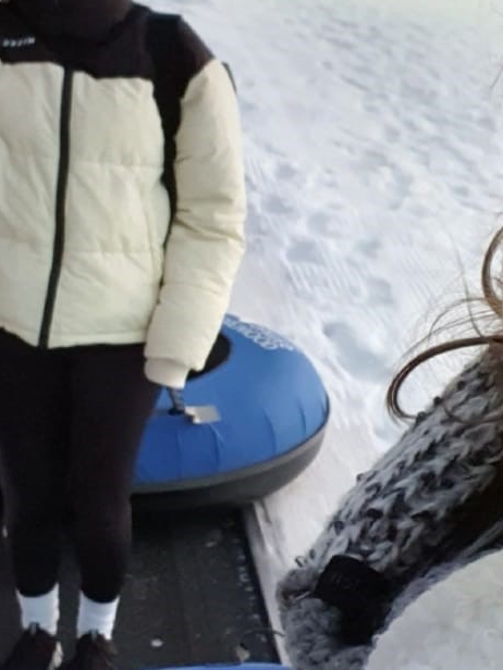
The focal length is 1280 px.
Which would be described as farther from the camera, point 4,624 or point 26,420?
point 4,624

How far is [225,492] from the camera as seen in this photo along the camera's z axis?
11.5 feet

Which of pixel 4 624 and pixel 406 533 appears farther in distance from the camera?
pixel 4 624

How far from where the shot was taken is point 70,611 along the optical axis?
10.8 feet

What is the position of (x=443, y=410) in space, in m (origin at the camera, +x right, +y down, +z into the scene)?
(0.17, 0.07, 1.12)

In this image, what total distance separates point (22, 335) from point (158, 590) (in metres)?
1.07

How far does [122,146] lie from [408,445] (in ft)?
4.91

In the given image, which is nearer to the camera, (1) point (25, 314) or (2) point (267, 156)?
(1) point (25, 314)

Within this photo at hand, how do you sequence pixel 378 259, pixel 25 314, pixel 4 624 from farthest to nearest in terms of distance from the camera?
pixel 378 259 → pixel 4 624 → pixel 25 314

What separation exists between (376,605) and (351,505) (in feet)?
0.35

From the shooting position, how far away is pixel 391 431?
13.2ft

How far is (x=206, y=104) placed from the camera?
2.49 metres

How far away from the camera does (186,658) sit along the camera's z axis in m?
3.07

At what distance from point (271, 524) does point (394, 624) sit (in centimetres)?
286

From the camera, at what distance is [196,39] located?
255 cm

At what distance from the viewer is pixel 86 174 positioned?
2.49m

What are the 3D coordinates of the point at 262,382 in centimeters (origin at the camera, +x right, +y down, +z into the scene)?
(3, 14, 370)

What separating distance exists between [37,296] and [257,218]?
3493 millimetres

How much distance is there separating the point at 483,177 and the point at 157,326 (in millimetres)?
4497

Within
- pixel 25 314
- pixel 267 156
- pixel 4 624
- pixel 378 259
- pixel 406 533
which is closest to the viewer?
pixel 406 533

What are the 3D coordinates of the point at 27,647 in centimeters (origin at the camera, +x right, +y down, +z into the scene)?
(-50, 70, 288)

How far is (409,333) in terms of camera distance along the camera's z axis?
4.70m

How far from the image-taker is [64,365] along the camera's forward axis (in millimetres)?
2580
